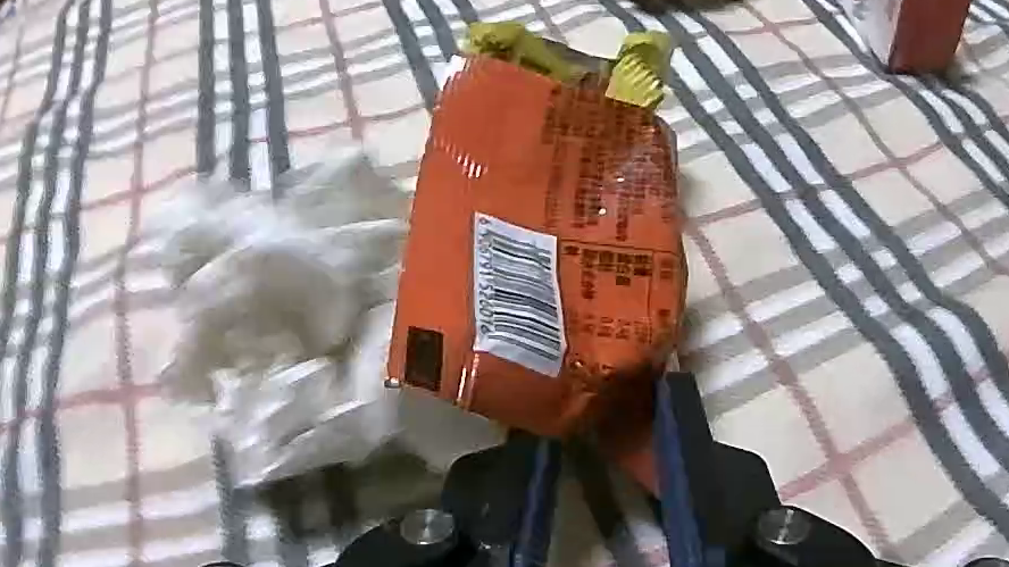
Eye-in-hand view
If a sideways scanning beam hits the white tissue wad after the orange wrapper, is it travelling toward the right or left?
Answer:
left
Is pulling the orange wrapper to the right in the photo a way to move it away from the white tissue wad?
Answer:
yes
